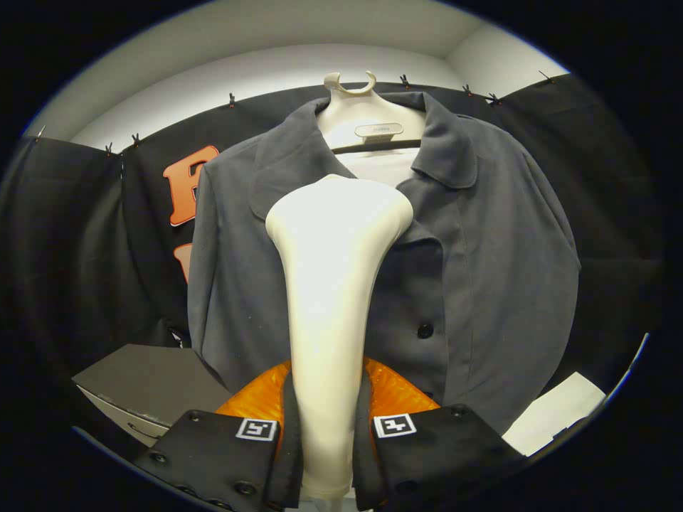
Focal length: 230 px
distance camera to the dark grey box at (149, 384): 283 mm.
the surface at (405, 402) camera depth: 78 mm.
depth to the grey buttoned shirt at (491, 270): 198 mm.
